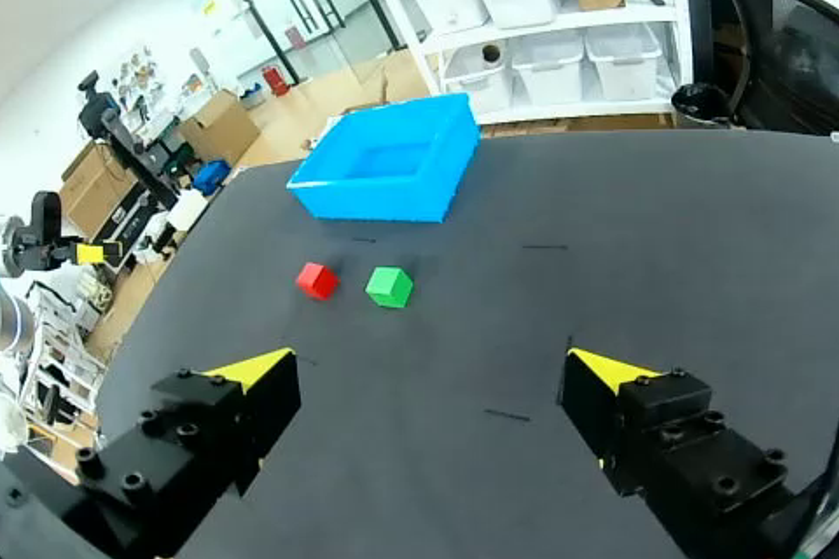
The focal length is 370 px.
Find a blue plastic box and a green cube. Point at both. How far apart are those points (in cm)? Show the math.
Blue plastic box: at (390, 163), depth ≈ 54.2 cm
Green cube: at (390, 285), depth ≈ 34.5 cm
Gap in the image plane ≈ 15.4 cm
Depth gap = 54.2 − 34.5 = 19.7 cm
Total distance = √(gap in the image plane² + depth gap²) = √(15.4² + 19.7²) = 25.0 cm
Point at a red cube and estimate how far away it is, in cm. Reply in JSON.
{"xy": [317, 280], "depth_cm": 39.4}
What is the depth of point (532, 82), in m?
1.456
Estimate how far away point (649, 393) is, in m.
0.069
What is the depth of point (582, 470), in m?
0.200
